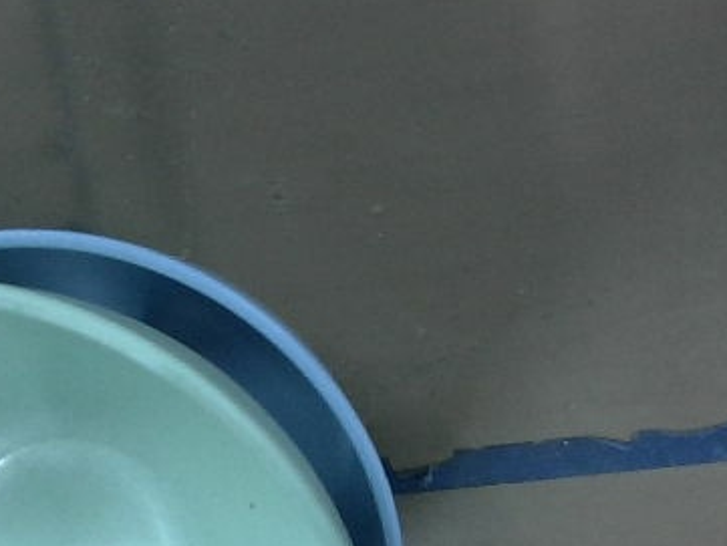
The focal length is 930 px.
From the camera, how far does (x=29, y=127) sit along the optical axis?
21.3cm

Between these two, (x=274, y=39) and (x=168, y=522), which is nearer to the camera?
(x=168, y=522)

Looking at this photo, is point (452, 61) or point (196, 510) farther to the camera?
point (452, 61)

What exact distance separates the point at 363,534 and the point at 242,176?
86mm

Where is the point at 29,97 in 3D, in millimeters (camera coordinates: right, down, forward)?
(-76, -40, 212)

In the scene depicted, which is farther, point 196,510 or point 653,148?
point 653,148

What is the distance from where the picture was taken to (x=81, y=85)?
0.21 meters

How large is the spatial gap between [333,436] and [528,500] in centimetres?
5.2

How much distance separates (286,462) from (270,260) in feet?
0.26

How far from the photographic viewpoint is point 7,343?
0.531 feet

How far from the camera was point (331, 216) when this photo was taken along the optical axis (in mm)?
214

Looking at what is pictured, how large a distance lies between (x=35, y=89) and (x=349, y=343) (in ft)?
0.30

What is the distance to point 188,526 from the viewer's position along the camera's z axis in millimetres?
185

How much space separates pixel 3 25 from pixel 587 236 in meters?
0.14

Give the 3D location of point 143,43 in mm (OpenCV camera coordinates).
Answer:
(-49, -51, 209)

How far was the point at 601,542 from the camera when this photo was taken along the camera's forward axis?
8.86 inches

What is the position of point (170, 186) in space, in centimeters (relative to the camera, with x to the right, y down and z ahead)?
(-4.5, -2.0, 21.4)

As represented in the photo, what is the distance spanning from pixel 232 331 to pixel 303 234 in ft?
0.09

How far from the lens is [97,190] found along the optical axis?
215 mm

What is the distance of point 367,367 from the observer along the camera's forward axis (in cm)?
21.9

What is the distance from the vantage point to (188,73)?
0.21 metres
